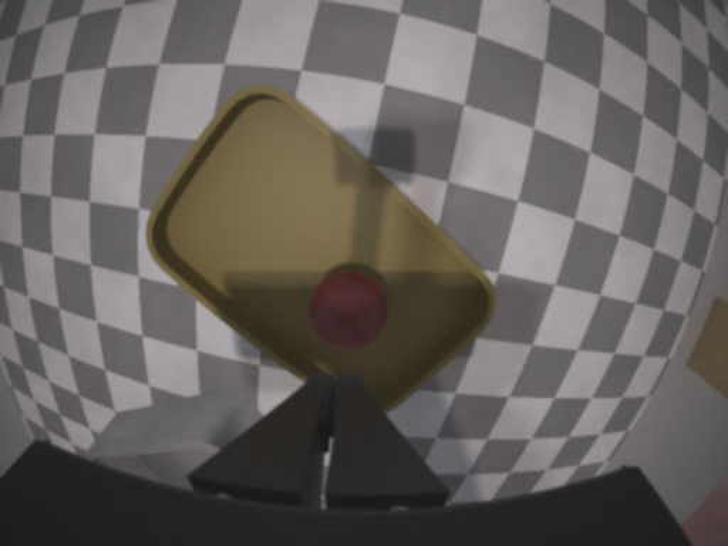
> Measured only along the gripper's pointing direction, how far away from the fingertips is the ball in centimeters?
That'd be 3.5 cm.
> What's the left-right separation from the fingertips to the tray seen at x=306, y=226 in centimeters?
Close to 2.0 cm left.
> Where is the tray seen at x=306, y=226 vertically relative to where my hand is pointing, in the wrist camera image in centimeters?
I'd say 4.8 cm up.
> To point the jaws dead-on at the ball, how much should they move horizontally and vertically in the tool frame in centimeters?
Move 0.4 cm right and 1.8 cm up.
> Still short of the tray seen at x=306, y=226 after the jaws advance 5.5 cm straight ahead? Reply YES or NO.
YES
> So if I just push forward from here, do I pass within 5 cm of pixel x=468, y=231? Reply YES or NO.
NO
